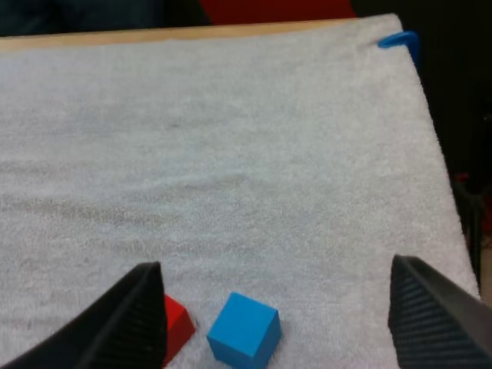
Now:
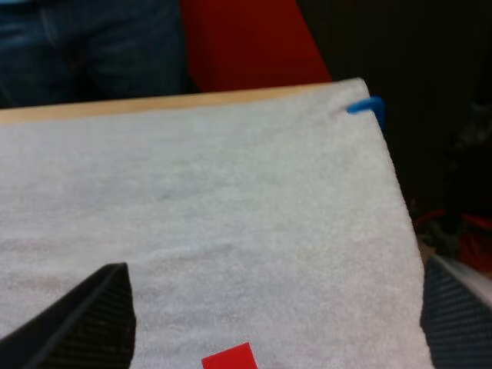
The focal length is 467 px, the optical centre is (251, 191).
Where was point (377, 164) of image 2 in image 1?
[409, 99]
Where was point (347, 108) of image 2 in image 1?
[377, 42]
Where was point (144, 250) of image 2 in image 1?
[148, 178]
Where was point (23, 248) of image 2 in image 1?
[21, 171]
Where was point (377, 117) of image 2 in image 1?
[411, 52]
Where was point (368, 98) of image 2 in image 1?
[402, 33]
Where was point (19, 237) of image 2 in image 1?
[17, 159]
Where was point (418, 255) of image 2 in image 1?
[450, 193]
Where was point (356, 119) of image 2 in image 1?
[387, 54]
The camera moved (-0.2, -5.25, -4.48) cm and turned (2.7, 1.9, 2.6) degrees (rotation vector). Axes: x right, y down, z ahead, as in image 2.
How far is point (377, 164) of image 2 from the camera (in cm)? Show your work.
Same point in image 1: (409, 99)
Lens distortion: small
Corrected for the turn = (409, 99) rotated by (-2.7, -1.9, -2.6) degrees = (387, 116)
Parallax in y = 116 − 164 = -48 px
Pixels from centre = 116 − 191 = -75 px
Depth = (focal length × move down − pixels from centre × move ahead) ÷ parallax = (467 × (-5.25) − (-75) × (-4.48)) ÷ (-48) = (-2451.75 − 336) ÷ (-48) = -2787.75 ÷ (-48) = 58.1 cm
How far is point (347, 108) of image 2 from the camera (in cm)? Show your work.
Same point in image 1: (377, 42)
Lens distortion: small
Corrected for the turn = (377, 42) rotated by (-2.7, -1.9, -2.6) degrees = (353, 62)
Parallax in y = 62 − 108 = -46 px
Pixels from centre = 62 − 191 = -129 px
Depth = (focal length × move down − pixels from centre × move ahead) ÷ parallax = (467 × (-5.25) − (-129) × (-4.48)) ÷ (-46) = (-2451.75 − 577.92) ÷ (-46) = -3029.67 ÷ (-46) = 65.9 cm
